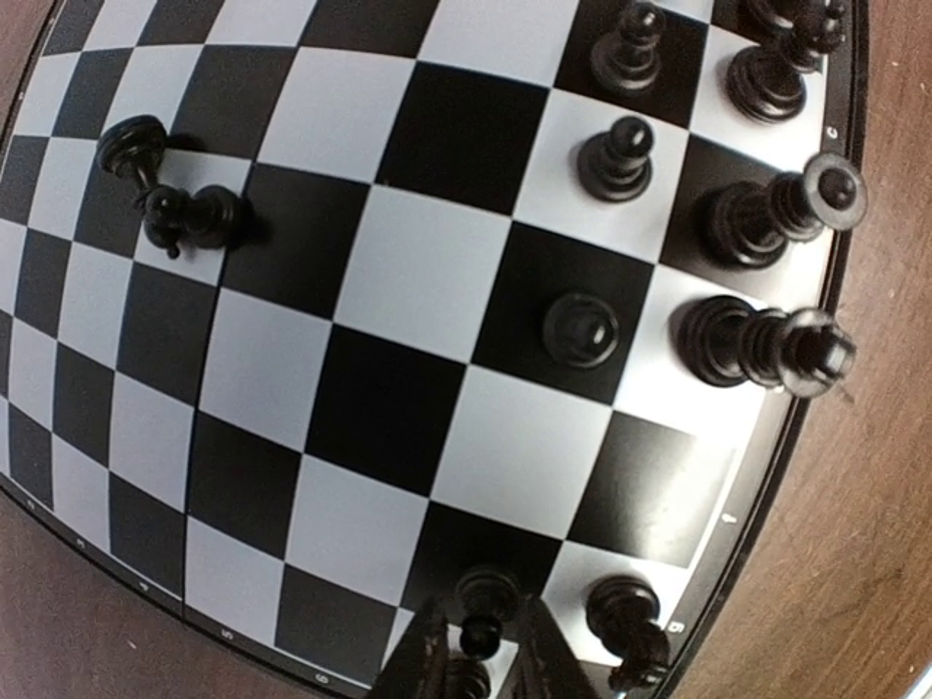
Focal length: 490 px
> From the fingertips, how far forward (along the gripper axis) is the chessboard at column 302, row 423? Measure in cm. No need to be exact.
3 cm
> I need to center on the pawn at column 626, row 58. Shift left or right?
right
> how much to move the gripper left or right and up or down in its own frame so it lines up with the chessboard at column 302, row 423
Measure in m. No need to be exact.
left: 0.04 m; up: 0.03 m
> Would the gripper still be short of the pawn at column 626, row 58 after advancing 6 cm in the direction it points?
no
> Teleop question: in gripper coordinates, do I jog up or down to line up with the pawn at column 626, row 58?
up
